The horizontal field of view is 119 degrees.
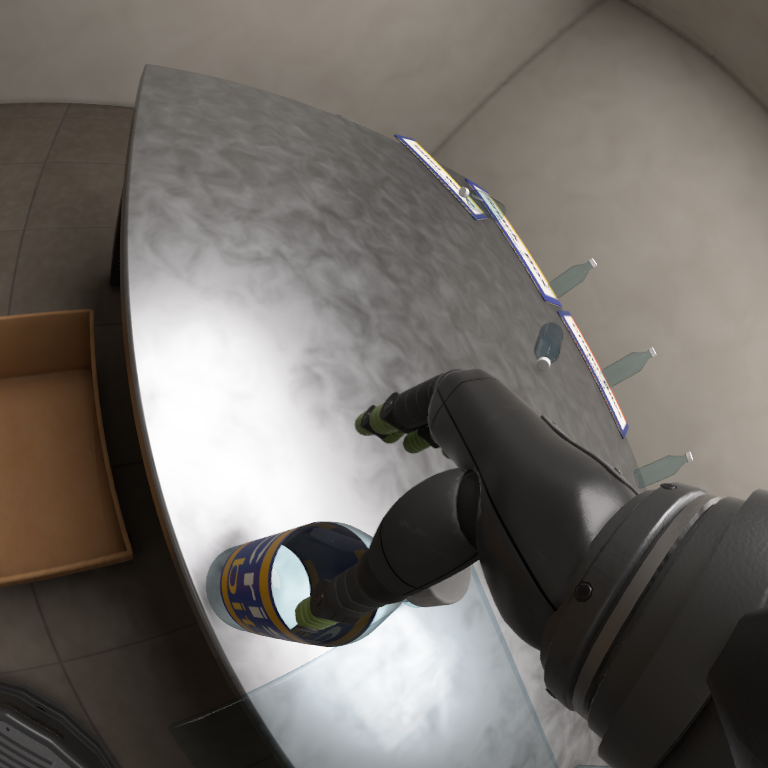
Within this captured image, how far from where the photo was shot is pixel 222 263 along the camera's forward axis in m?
0.404

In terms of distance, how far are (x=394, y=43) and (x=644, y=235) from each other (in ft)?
6.382

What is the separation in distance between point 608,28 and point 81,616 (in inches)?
156.87

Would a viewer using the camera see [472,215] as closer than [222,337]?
No

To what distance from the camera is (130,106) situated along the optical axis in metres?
1.325

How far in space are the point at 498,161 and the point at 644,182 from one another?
1096mm

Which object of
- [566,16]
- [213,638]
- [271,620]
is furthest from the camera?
[566,16]

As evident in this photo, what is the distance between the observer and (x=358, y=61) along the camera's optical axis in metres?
1.697

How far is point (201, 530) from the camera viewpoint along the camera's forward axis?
10.43 inches

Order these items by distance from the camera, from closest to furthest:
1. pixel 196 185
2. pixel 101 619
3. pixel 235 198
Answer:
pixel 196 185, pixel 235 198, pixel 101 619

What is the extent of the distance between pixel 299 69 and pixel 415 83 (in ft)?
2.754

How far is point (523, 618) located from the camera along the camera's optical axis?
0.066 metres

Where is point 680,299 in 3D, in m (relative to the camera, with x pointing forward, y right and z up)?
(1.632, 1.717, 0.489)

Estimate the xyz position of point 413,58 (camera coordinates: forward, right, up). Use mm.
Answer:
(1776, 194, 2142)

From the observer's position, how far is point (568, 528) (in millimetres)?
66

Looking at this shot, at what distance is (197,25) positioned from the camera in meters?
1.086

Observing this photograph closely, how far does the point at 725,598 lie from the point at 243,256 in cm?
49.8

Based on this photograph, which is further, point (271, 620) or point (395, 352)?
point (395, 352)

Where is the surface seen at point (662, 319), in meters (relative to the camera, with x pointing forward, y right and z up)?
(1.731, 1.636, 0.379)

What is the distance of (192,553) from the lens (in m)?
0.251

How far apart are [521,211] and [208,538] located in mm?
2662

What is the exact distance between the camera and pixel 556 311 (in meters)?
1.180
